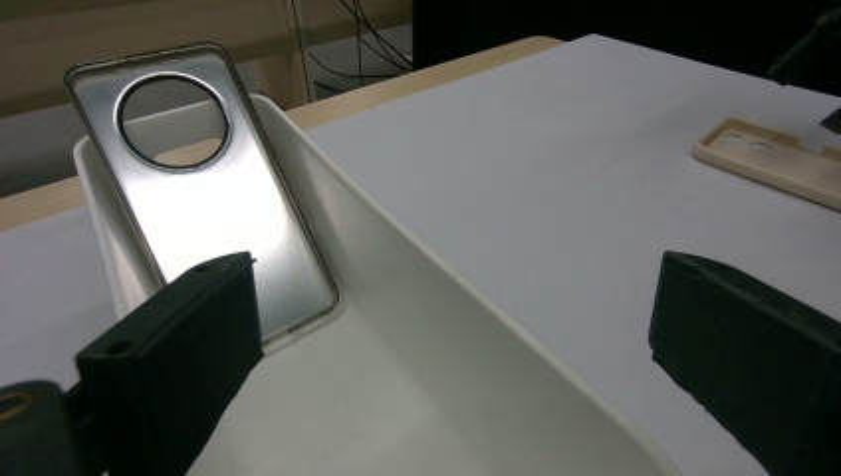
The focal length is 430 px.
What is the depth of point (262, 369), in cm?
21.8
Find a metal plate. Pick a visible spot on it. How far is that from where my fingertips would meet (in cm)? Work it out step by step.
Where the fingertips would meet: at (456, 267), depth ≈ 11.4 cm
Metal plate: at (211, 209), depth ≈ 22.9 cm
Ahead = object depth - fingertip depth = 22.9 - 11.4 = 11.5 cm
Right of the fingertips ≈ -12.1 cm
Down from the fingertips ≈ -2.3 cm
Straight-line distance = √(ahead² + right² + down²) = √(11.5² + (-12.1)² + (-2.3)²) = 16.9 cm
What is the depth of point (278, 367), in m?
0.219
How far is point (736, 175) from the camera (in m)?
0.359
